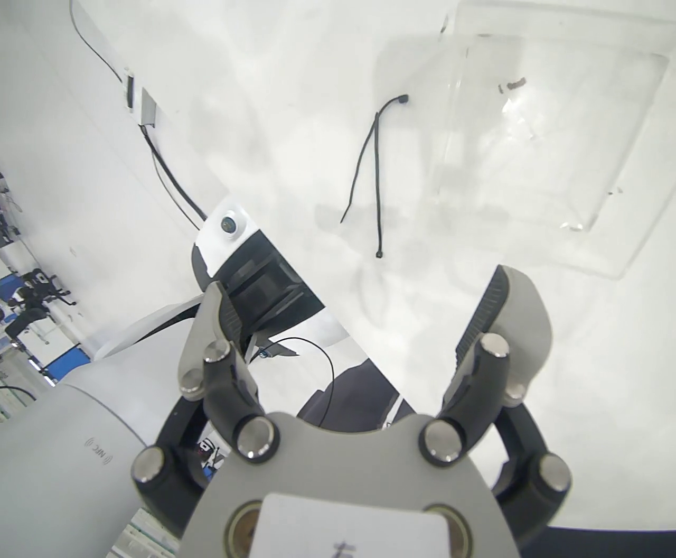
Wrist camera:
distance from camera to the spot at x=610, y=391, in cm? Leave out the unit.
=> 18.0
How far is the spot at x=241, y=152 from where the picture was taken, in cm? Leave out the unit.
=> 19.9
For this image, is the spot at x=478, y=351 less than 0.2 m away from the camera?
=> yes
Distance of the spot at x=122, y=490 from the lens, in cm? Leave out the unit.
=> 27.7
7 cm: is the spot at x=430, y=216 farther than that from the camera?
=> yes
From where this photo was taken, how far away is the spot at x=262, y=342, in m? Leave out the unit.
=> 1.002
